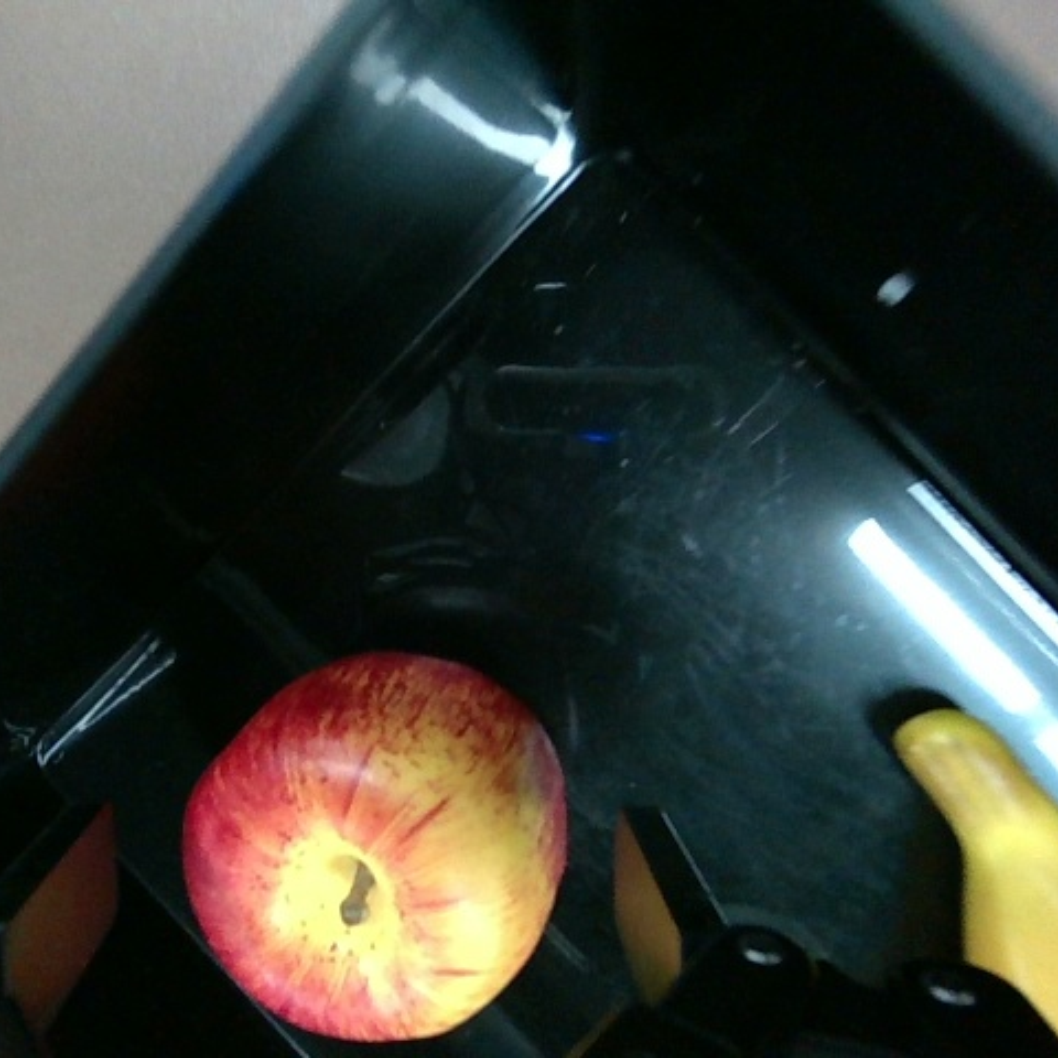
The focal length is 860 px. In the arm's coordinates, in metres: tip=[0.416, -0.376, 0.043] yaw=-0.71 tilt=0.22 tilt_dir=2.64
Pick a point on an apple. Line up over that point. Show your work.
Apple: pixel (375, 845)
Where the gripper would land: (365, 861)
Error right in the image ≈ 0.008 m
Error up in the image ≈ 0.014 m
Image right, in the arm's axes = (cos(yaw), sin(yaw)) = (cos(-0.71), sin(-0.71)) = (0.758, -0.652)
Image up, in the arm's axes = (-sin(yaw), cos(yaw)) = (0.652, 0.758)
Move = error right * image right + error up * image up = 0.008 * (0.758, -0.652) + 0.014 * (0.652, 0.758) = (0.015, 0.005) m
Goal = tip + move = (0.416, -0.376) + (0.015, 0.005) = (0.431, -0.371) m
Distance to move = sqrt(0.015^2 + 0.005^2) = 0.016 m
Lined up already (within 0.02 m)? 0.016 < 0.02, so yes
